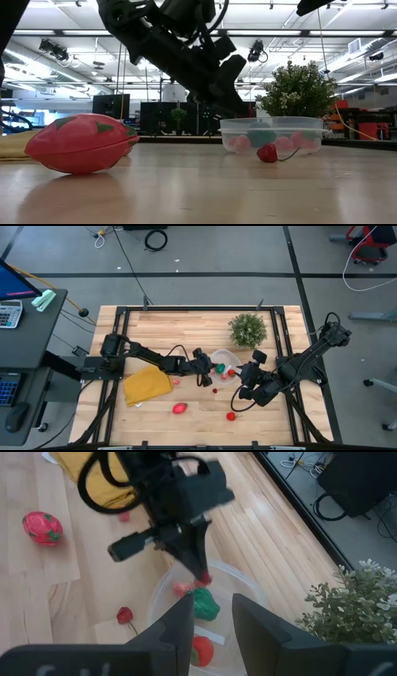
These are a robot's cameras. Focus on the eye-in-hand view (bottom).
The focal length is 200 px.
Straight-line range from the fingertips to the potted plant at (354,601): 8.5 inches.
